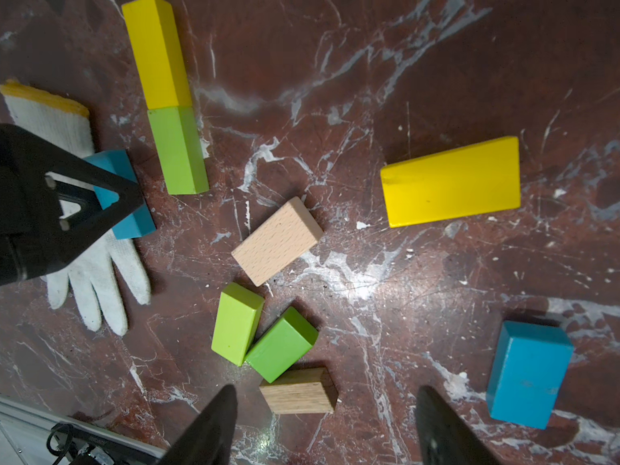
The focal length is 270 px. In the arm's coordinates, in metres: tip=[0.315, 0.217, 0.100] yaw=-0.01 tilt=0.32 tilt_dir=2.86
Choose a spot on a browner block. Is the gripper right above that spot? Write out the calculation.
Browner block: pixel (299, 391)
Where the gripper would land: (370, 272)
Offset right in the picture ~ -0.047 m
Offset up in the picture ~ -0.097 m
Picture right, in the arm's axes = (cos(yaw), sin(yaw)) = (cos(-0.01), sin(-0.01)) = (1.000, -0.010)
Picture up, in the arm's axes = (-sin(yaw), cos(yaw)) = (0.010, 1.000)
Move = offset right * picture right + offset up * picture up = -0.047 * (1.000, -0.010) + (-0.097) * (0.010, 1.000) = (-0.048, -0.097) m
New position = tip + move = (0.315, 0.217) + (-0.048, -0.097) = (0.267, 0.120) m
Distance to move = sqrt((-0.048)**2 + (-0.097)**2) = 0.108 m
Lined up (within 0.02 m)? 0.108 >= 0.02, so no
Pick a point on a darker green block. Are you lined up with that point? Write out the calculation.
Darker green block: pixel (283, 344)
Where the gripper would land: (370, 272)
Offset right in the picture ~ -0.058 m
Offset up in the picture ~ -0.057 m
Picture right, in the arm's axes = (cos(yaw), sin(yaw)) = (cos(-0.01), sin(-0.01)) = (1.000, -0.010)
Picture up, in the arm's axes = (-sin(yaw), cos(yaw)) = (0.010, 1.000)
Move = offset right * picture right + offset up * picture up = -0.058 * (1.000, -0.010) + (-0.057) * (0.010, 1.000) = (-0.059, -0.056) m
New position = tip + move = (0.315, 0.217) + (-0.059, -0.056) = (0.256, 0.161) m
Distance to move = sqrt((-0.059)**2 + (-0.056)**2) = 0.081 m
Lined up (within 0.02 m)? 0.081 >= 0.02, so no
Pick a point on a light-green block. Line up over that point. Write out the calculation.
Light-green block: pixel (178, 149)
Where the gripper would land: (370, 272)
Offset right in the picture ~ -0.124 m
Offset up in the picture ~ 0.070 m
Picture right, in the arm's axes = (cos(yaw), sin(yaw)) = (cos(-0.01), sin(-0.01)) = (1.000, -0.010)
Picture up, in the arm's axes = (-sin(yaw), cos(yaw)) = (0.010, 1.000)
Move = offset right * picture right + offset up * picture up = -0.124 * (1.000, -0.010) + 0.070 * (0.010, 1.000) = (-0.123, 0.071) m
New position = tip + move = (0.315, 0.217) + (-0.123, 0.071) = (0.192, 0.288) m
Distance to move = sqrt((-0.123)**2 + 0.071**2) = 0.142 m
Lined up to begin with (within 0.02 m)? 0.142 >= 0.02, so no
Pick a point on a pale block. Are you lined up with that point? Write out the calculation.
Pale block: pixel (278, 239)
Where the gripper would land: (370, 272)
Offset right in the picture ~ -0.057 m
Offset up in the picture ~ 0.020 m
Picture right, in the arm's axes = (cos(yaw), sin(yaw)) = (cos(-0.01), sin(-0.01)) = (1.000, -0.010)
Picture up, in the arm's axes = (-sin(yaw), cos(yaw)) = (0.010, 1.000)
Move = offset right * picture right + offset up * picture up = -0.057 * (1.000, -0.010) + 0.020 * (0.010, 1.000) = (-0.057, 0.021) m
New position = tip + move = (0.315, 0.217) + (-0.057, 0.021) = (0.258, 0.238) m
Distance to move = sqrt((-0.057)**2 + 0.021**2) = 0.061 m
Lined up (within 0.02 m)? 0.061 >= 0.02, so no
